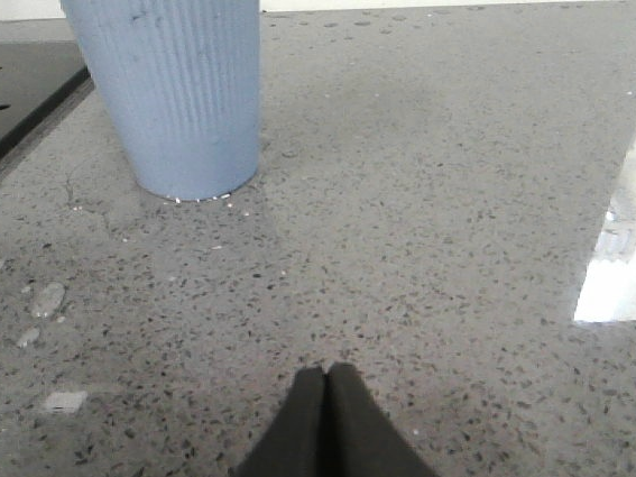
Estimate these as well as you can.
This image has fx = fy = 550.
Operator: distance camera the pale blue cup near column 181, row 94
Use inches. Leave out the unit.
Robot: 8.2
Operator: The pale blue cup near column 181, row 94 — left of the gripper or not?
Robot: yep
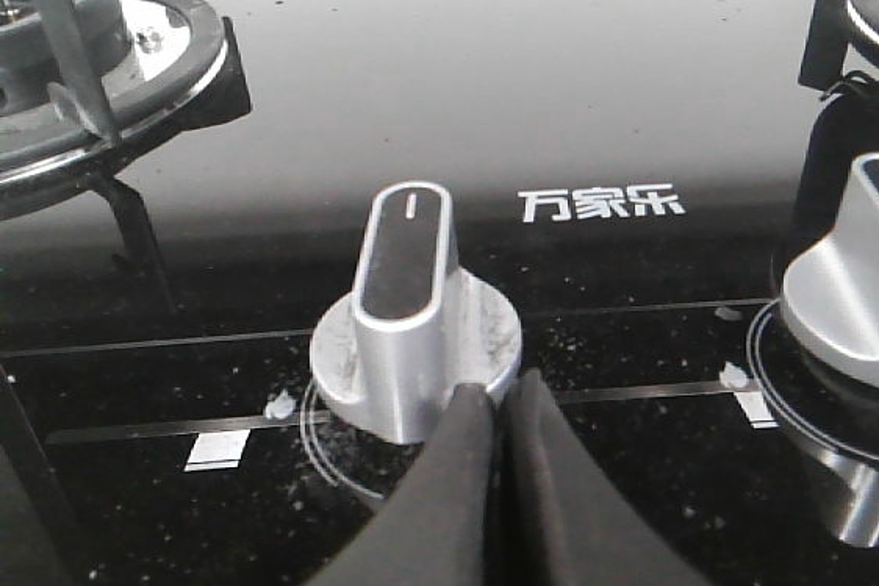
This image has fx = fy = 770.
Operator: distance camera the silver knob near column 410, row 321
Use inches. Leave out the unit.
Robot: 5.0
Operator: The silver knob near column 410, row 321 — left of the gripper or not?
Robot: yep
